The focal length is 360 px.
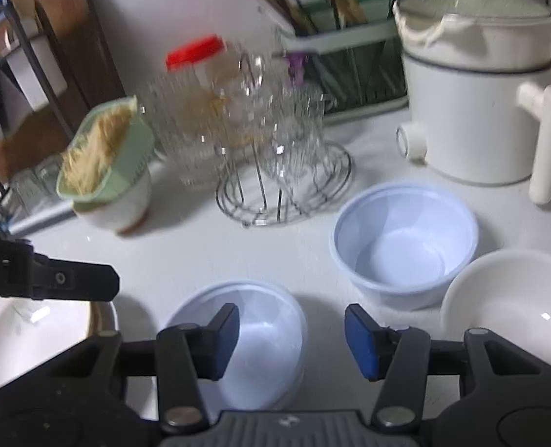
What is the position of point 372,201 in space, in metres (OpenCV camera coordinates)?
(0.085, -0.020, 0.309)

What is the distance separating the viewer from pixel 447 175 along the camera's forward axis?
1.159 feet

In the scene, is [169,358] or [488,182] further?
[488,182]

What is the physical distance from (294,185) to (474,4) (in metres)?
0.24

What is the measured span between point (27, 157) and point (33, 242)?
6.39 inches

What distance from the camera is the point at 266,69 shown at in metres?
0.41

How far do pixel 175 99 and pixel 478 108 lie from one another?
337 millimetres

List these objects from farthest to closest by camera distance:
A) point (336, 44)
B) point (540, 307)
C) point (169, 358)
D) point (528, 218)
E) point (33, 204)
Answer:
point (33, 204) → point (336, 44) → point (528, 218) → point (540, 307) → point (169, 358)

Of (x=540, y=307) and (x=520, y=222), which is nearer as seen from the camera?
(x=540, y=307)

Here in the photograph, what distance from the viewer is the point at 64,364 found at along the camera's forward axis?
0.07 metres

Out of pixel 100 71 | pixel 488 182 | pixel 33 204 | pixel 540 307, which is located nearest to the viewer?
pixel 540 307

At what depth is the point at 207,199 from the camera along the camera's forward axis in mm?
455

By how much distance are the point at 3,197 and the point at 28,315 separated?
0.37m

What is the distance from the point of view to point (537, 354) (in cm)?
19.4

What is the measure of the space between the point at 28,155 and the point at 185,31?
0.37 metres

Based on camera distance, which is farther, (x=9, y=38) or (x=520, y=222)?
(x=9, y=38)

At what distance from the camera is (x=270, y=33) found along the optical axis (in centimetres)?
44.7

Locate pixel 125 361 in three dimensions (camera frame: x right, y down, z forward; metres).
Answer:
(-0.039, 0.035, 0.082)

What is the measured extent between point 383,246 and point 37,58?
499 mm

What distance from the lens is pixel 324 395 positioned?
0.23 m

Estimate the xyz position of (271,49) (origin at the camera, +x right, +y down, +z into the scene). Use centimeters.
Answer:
(-0.6, -23.3, 44.5)

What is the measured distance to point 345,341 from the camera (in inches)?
10.28

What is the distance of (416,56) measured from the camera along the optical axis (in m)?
0.29
